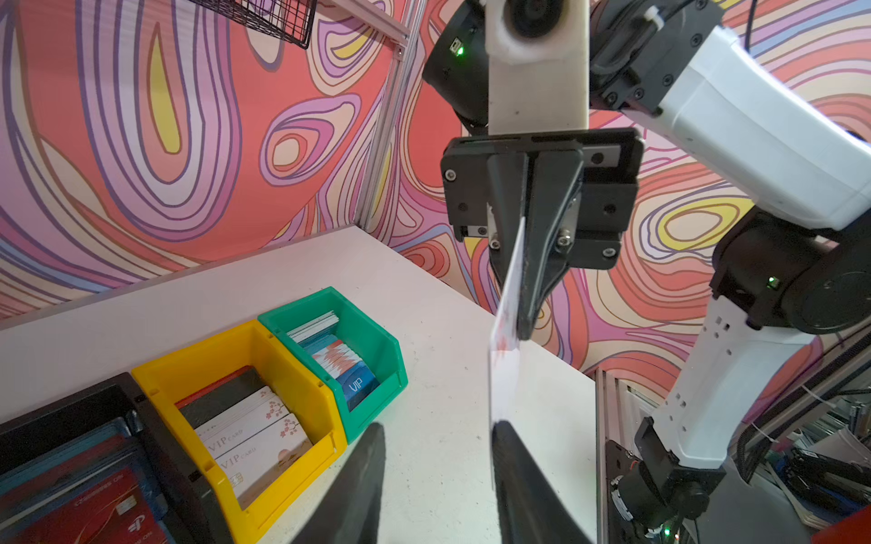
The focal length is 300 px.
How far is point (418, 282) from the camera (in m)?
0.742
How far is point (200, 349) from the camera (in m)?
0.330
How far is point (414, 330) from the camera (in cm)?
59.5
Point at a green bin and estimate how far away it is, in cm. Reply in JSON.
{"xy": [367, 338], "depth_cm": 46.1}
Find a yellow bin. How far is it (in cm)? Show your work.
Pixel: (173, 376)
Endpoints: (205, 340), (300, 493)
Size in pixels = sqrt((300 - 205)**2 + (493 - 340)**2) = 180 px
Actual size ~ 18.4 cm
Distance from the camera = focal length * actual size / size in pixels = 300 * 18.4 / 180 = 30.7 cm
